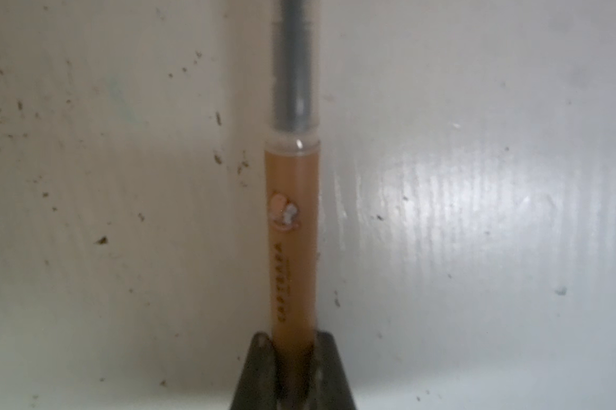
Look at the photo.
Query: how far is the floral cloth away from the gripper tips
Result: This photo doesn't show any floral cloth.
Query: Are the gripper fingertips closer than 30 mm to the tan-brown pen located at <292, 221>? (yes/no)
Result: no
